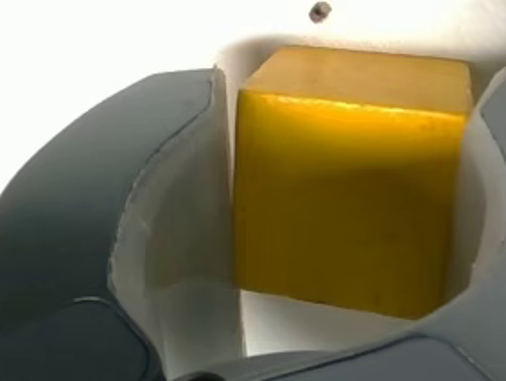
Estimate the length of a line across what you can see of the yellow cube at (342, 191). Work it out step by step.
Real size ≈ 5.1 cm
Opposite edges: (327, 303), (362, 50)
Size in the image = √((362 − 327)² + (303 − 50)²) = 255 px
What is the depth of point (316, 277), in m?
0.12
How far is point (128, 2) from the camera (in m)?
0.16
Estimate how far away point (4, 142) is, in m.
0.19
